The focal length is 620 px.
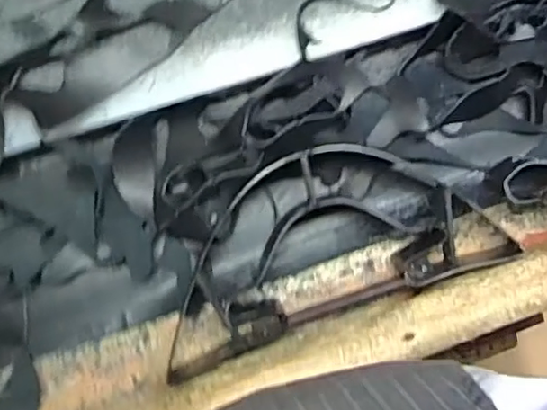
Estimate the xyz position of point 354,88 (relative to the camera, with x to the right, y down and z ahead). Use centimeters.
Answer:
(5.8, -8.4, 44.6)

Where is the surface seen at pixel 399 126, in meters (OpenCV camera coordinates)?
(0.090, -0.056, 0.440)

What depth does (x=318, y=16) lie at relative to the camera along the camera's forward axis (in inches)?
16.75

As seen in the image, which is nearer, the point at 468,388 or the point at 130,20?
the point at 468,388

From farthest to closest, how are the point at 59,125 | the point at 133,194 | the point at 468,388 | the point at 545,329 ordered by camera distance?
1. the point at 545,329
2. the point at 133,194
3. the point at 59,125
4. the point at 468,388

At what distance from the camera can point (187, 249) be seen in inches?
18.19

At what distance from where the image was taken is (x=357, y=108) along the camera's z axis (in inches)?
17.60

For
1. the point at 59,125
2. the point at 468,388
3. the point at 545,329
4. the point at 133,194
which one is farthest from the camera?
the point at 545,329

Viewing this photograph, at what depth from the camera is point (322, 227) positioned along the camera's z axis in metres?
0.467

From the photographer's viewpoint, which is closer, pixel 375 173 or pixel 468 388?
pixel 468 388

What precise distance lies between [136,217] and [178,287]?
0.059m

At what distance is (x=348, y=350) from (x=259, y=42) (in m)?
0.225

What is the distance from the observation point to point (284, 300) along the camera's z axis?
46.5cm

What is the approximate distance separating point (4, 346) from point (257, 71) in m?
0.260

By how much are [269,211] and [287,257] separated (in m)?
0.037

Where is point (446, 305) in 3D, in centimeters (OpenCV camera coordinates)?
(12.7, 7.3, 44.7)

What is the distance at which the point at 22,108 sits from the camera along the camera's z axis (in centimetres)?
40.8

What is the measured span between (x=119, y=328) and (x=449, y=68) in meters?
0.310

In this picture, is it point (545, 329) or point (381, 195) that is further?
point (545, 329)

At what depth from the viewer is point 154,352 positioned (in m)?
0.459

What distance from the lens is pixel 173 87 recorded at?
42.1cm

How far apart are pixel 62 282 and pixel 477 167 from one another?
0.321 metres

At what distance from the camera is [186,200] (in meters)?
0.437
